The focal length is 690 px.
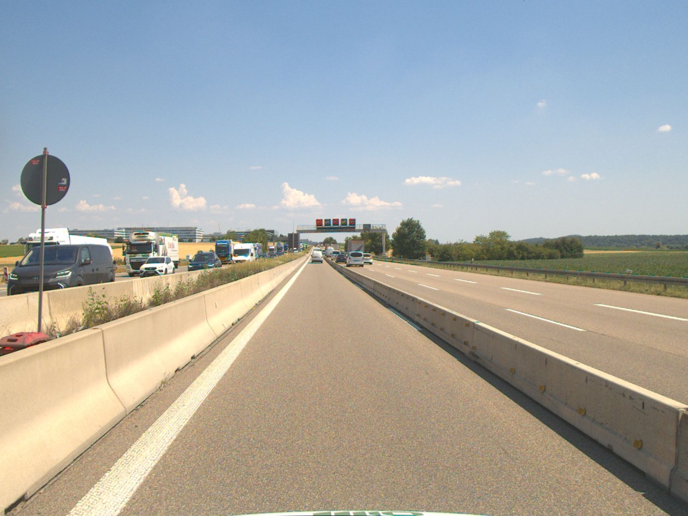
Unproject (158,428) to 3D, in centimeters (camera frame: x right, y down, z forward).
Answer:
(-162, 142, 604)

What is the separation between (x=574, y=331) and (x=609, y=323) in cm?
243

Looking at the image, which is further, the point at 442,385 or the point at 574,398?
the point at 442,385

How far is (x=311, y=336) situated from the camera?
1314 centimetres

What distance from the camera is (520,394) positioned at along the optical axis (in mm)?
7782

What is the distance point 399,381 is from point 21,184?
6.32m

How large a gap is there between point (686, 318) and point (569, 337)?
635 cm

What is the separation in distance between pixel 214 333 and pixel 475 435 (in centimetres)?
708

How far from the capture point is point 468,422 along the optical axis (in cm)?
653

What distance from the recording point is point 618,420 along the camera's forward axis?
5631 mm

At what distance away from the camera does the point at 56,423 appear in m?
5.07

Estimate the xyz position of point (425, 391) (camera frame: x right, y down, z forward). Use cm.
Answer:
(92, 143, 787)

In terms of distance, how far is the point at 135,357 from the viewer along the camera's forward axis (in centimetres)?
738

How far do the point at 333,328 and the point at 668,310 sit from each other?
11.4 m

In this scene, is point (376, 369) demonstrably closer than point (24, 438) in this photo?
No

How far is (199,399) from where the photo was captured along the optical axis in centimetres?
732

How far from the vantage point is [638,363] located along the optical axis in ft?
33.5

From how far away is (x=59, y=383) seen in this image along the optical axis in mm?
5194

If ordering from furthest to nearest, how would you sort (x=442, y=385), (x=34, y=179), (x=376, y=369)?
(x=34, y=179) > (x=376, y=369) > (x=442, y=385)

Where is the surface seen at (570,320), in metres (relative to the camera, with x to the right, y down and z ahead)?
(5.59, 1.46, 17.23)

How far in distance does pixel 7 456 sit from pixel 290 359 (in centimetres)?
619

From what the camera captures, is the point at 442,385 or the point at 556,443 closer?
the point at 556,443

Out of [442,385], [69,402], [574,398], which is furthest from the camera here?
[442,385]
